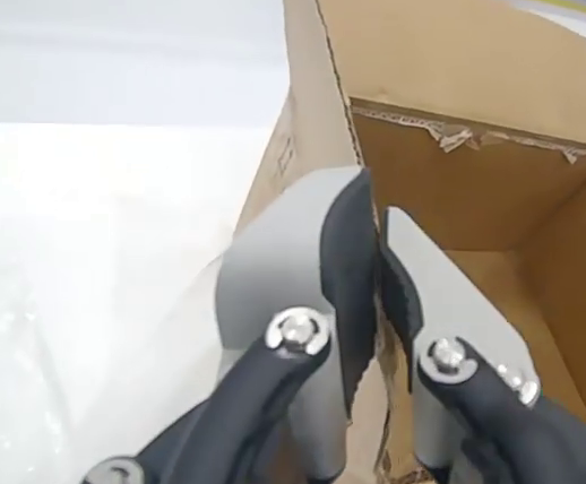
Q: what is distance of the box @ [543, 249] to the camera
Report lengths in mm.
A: 465 mm
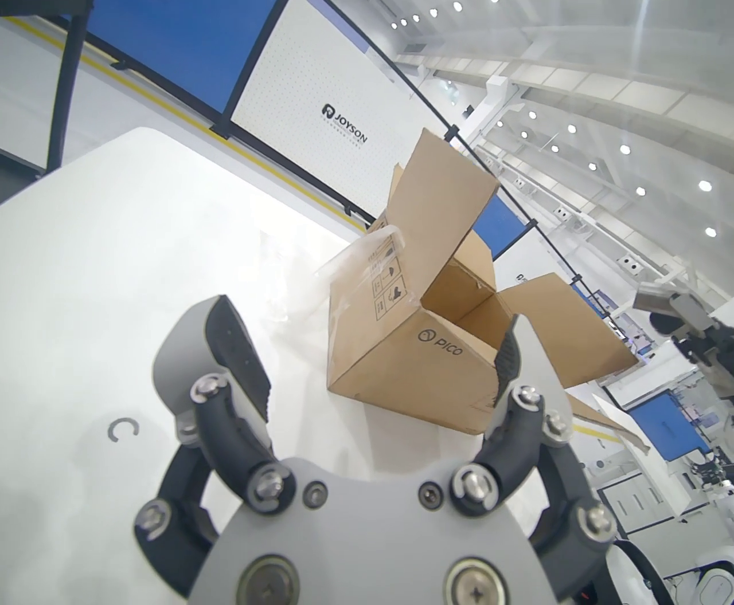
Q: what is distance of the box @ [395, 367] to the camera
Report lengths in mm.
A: 301 mm
